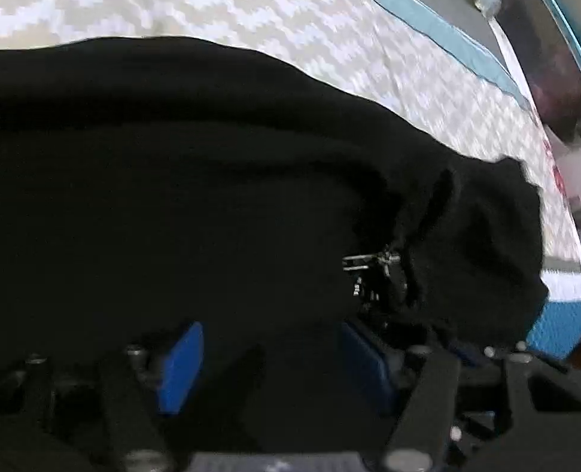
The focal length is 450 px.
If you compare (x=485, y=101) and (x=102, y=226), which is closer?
(x=102, y=226)

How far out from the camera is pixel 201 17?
0.814ft

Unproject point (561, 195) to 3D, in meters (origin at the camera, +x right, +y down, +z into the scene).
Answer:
(0.470, -0.067, 0.670)

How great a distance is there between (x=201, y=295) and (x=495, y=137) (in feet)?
1.530

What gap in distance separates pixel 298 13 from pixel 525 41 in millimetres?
742

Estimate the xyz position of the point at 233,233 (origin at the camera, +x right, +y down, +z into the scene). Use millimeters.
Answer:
(-26, -1, 200)

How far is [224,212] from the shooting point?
0.200m

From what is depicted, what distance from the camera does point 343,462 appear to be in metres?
0.061

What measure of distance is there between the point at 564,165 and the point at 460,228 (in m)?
0.737

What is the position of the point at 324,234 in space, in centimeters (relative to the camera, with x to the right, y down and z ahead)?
(1.7, -0.1, 23.0)

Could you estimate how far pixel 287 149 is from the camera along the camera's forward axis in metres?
0.223

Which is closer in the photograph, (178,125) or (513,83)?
(178,125)

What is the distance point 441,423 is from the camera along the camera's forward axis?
2.68 inches

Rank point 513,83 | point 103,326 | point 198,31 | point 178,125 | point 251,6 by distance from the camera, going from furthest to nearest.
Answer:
point 513,83 > point 251,6 > point 198,31 > point 178,125 > point 103,326

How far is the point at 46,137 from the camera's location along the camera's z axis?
0.153m

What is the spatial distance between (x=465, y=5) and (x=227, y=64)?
652 millimetres

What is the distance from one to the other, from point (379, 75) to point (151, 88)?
0.758 feet

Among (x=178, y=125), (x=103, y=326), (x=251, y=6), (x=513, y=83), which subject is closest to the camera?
(x=103, y=326)

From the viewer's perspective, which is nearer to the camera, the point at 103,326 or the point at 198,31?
the point at 103,326

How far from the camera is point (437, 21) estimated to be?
1.731 ft

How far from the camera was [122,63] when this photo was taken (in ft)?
0.554

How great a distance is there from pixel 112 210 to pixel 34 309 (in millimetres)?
51

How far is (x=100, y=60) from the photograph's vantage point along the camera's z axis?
0.163 meters
